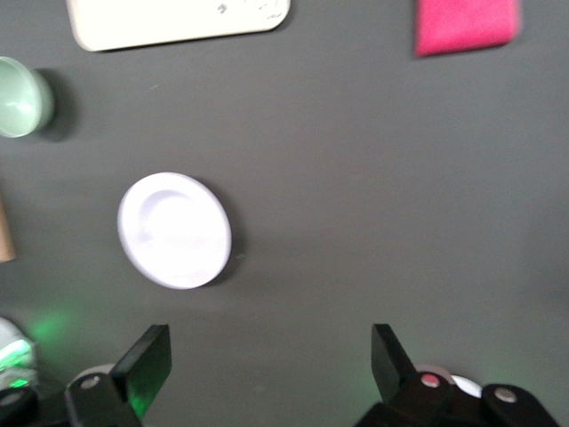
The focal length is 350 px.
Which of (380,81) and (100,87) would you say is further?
(100,87)

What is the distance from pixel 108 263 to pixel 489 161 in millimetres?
733

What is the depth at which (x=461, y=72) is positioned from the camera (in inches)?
18.85

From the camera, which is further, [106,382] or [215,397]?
[215,397]

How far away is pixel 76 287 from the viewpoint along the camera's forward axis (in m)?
0.763

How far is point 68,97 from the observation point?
0.637 metres

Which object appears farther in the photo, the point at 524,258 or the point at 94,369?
the point at 94,369

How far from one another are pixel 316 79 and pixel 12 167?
0.659 meters

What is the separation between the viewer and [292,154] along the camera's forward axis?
56.6 cm

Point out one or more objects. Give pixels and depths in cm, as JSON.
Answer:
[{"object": "plate", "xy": [174, 230], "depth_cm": 64.6}]

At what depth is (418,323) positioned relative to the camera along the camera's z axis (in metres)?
0.590

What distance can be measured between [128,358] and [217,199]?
0.508 metres

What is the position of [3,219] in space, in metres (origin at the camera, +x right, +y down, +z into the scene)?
(-0.628, 0.010, 0.754)

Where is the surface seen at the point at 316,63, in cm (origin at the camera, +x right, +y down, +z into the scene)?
(4.4, -22.9, 52.0)

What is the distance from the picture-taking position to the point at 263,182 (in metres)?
0.591

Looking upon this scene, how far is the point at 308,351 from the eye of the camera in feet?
2.163

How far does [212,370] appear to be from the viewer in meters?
0.732

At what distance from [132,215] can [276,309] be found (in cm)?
32.1
